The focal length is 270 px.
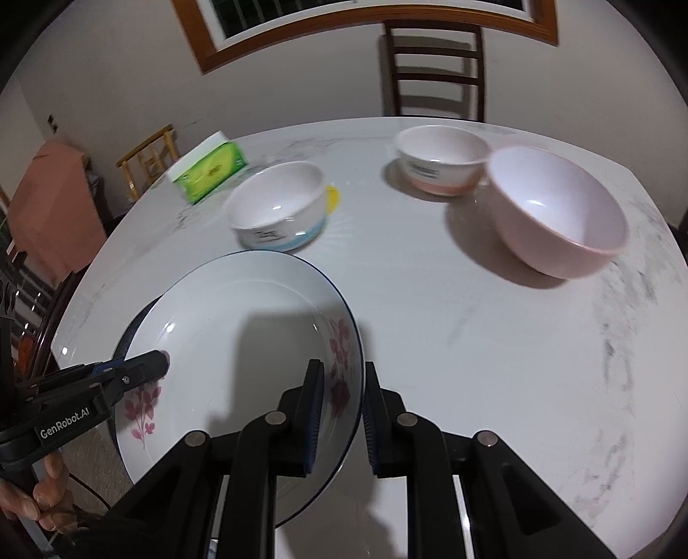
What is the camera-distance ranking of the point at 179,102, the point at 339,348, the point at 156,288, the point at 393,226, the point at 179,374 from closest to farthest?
the point at 339,348
the point at 179,374
the point at 393,226
the point at 156,288
the point at 179,102

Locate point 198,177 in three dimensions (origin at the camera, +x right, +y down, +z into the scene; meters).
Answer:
(-0.250, -0.213, 0.385)

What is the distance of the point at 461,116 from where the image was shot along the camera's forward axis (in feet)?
2.66

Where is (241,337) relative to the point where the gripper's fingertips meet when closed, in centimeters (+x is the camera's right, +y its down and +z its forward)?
(-6.4, -1.1, 3.1)

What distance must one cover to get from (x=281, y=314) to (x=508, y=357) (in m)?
0.17

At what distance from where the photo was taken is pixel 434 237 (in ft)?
0.82

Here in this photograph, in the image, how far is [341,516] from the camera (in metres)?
0.14

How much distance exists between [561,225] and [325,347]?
0.30 meters

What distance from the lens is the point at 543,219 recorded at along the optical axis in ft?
0.73

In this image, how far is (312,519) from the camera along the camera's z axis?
13.7 cm

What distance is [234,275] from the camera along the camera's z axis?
16.9 centimetres

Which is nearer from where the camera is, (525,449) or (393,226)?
(525,449)

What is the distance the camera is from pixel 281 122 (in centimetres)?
99.9

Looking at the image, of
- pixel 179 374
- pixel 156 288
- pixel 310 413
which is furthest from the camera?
pixel 156 288

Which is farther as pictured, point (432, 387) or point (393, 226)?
point (393, 226)

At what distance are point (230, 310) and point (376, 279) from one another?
0.13m

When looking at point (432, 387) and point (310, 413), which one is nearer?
point (310, 413)

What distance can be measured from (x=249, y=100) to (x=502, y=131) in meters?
1.08

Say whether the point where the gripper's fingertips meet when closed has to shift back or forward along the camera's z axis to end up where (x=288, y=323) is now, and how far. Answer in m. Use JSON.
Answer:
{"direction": "forward", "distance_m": 0.024}

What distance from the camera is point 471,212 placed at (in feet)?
0.86

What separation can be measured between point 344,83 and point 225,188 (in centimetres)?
81.0

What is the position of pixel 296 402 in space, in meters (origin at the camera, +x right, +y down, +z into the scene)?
(-0.015, 0.038, 0.089)

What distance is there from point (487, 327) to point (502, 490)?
0.17 m

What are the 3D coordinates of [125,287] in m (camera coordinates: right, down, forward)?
(-0.358, -0.018, 0.335)

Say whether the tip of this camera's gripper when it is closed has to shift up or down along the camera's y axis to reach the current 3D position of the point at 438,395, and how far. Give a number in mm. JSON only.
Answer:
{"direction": "down", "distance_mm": 34}

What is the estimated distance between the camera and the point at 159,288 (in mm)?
305

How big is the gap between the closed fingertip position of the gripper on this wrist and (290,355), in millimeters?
33
